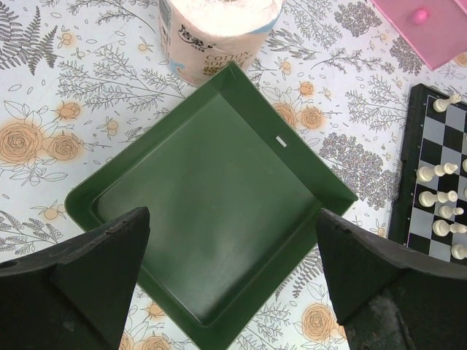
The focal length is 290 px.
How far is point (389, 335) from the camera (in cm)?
7.9
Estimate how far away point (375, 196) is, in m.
0.357
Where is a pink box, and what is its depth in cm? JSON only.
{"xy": [432, 25], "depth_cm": 37.4}
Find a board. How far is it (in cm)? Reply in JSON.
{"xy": [433, 141], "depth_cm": 37.1}
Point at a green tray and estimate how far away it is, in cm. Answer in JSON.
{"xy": [234, 189], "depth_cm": 31.5}
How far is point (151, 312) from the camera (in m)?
0.278
